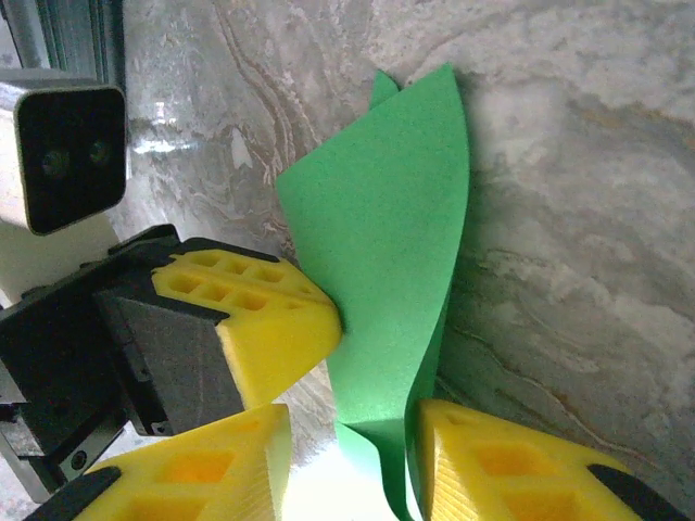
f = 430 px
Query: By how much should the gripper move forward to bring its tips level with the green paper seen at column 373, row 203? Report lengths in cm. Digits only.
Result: 4.0
